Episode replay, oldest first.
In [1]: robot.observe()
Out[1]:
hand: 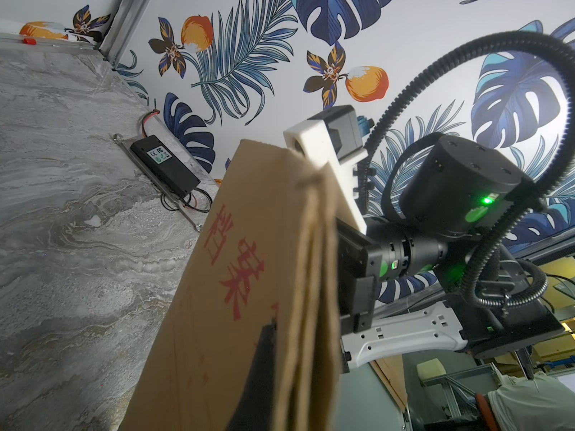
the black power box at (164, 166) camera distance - 49.7 cm
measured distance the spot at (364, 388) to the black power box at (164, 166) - 74.8 cm
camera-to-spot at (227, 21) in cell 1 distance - 52.7 cm
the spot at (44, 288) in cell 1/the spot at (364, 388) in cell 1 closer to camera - the spot at (44, 288) in cell 1
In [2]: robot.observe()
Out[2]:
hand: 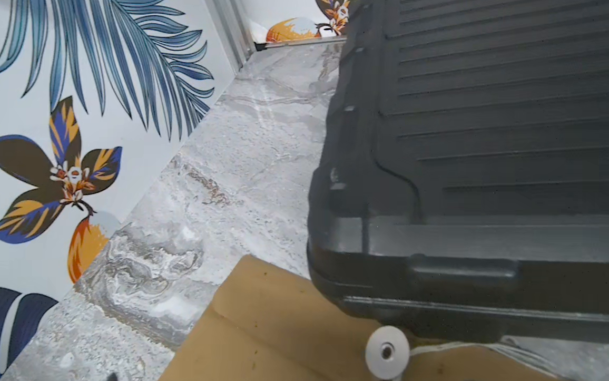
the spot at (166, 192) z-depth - 34.5 cm
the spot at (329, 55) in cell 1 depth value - 51.4 cm
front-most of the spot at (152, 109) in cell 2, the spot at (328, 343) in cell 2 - the spot at (328, 343) in cell 2
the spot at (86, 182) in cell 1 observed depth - 38.3 cm
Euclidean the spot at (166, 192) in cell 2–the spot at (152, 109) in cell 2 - 9.2 cm
